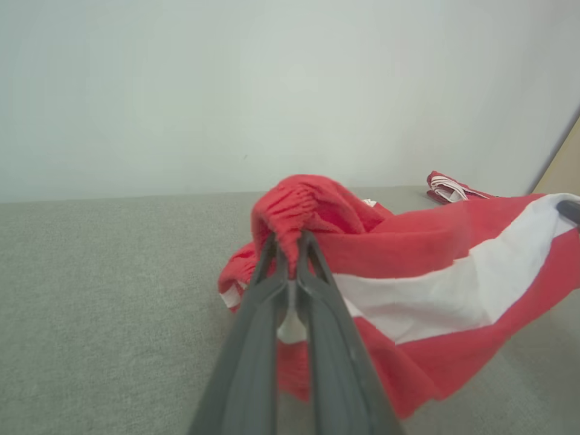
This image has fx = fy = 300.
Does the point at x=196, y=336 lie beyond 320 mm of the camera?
no
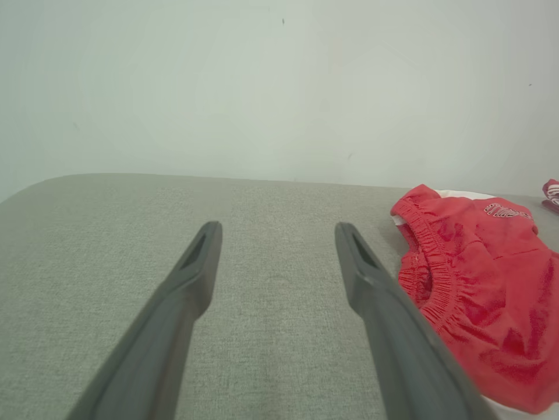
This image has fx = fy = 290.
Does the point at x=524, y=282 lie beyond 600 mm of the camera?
no
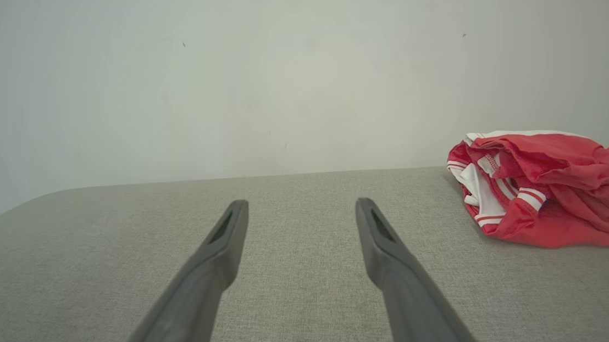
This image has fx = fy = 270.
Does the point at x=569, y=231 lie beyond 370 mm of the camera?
no
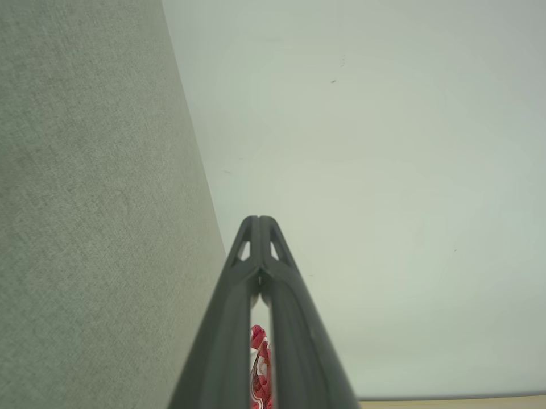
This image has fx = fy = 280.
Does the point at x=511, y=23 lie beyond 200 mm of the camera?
yes
